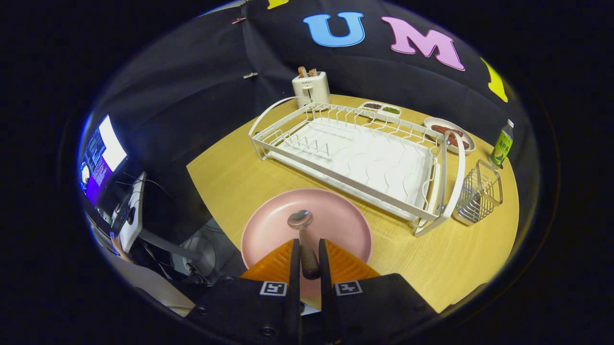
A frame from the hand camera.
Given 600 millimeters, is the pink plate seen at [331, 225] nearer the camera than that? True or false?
True.
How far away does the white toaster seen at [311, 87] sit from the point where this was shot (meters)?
0.443 meters.
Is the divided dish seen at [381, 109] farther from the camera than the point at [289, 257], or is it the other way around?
The divided dish seen at [381, 109].
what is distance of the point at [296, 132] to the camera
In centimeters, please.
43.7 centimeters.
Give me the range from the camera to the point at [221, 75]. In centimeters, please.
61.2 centimeters.
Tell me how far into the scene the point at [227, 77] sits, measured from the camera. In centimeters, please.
64.3 centimeters.
